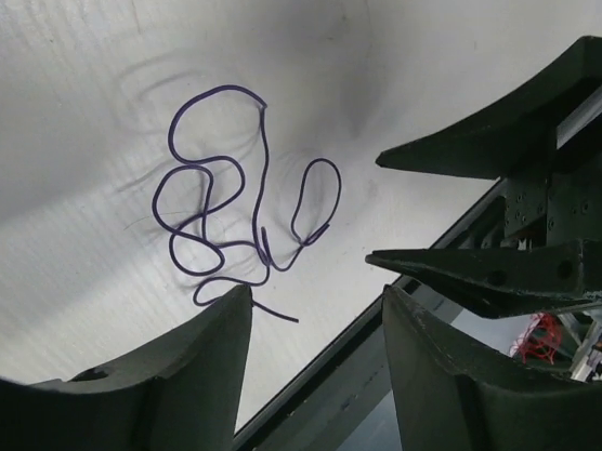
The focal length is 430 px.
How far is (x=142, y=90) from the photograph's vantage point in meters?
0.164

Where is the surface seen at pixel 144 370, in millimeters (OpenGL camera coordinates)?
(-28, -26, -75)

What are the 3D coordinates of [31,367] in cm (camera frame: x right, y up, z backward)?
(-11.3, -6.0, -18.0)

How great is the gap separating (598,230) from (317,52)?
0.149 meters

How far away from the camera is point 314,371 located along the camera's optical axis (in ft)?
1.148

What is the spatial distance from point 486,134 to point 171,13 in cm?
15.0

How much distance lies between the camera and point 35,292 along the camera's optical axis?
168 mm

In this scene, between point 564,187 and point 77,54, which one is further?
point 564,187

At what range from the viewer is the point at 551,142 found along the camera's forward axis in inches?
7.84

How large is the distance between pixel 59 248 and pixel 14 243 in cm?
1.5

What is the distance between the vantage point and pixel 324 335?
1.097 ft

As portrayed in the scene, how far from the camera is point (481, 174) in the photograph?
247 mm

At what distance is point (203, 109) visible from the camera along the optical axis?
0.184m

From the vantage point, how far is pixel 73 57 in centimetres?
14.5

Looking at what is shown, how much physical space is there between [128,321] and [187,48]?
0.125 m

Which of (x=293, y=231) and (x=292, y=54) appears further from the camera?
(x=293, y=231)

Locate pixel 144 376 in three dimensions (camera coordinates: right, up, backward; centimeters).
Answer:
(-2.6, -2.5, -7.1)

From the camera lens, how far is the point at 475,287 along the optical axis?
0.213 metres

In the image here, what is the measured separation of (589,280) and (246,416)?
249 millimetres

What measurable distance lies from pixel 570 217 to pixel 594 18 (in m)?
0.381

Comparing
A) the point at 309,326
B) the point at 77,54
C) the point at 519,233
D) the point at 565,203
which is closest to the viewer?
the point at 77,54

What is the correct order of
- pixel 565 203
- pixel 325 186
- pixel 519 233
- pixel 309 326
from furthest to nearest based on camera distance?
pixel 309 326
pixel 325 186
pixel 519 233
pixel 565 203

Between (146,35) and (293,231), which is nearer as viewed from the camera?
(146,35)
